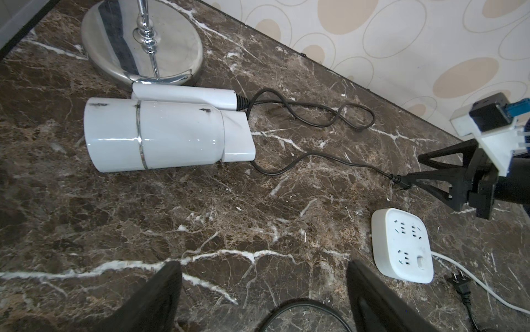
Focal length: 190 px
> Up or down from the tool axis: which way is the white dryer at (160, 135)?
up
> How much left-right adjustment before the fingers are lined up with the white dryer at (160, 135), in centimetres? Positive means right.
-9.6
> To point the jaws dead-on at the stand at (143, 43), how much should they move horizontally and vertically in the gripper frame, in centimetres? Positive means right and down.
-15.7, -11.3
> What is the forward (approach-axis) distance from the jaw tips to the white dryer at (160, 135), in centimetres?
10.6
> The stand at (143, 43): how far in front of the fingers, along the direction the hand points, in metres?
0.225
